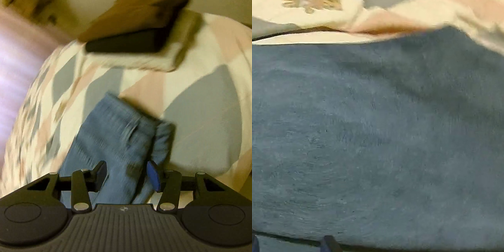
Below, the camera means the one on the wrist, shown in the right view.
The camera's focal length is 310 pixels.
Question: Looking at this photo, is the spot at (297, 35) farther from the camera than the spot at (426, 16)? (yes/no)
Answer: No.

Question: From the camera's viewpoint, is the spot at (459, 6) closer in than the spot at (260, 220)? (yes/no)
Answer: No.

Question: Check whether the distance from the camera to the spot at (347, 25) exceeds 70 centimetres. (yes/no)
Answer: No.

Question: What's the distance from my viewpoint to the spot at (274, 19)? Answer in centimetres.
Answer: 34.9 centimetres.

Question: distance the spot at (260, 220) and the spot at (274, 19)
Answer in centimetres.
Answer: 25.6 centimetres.

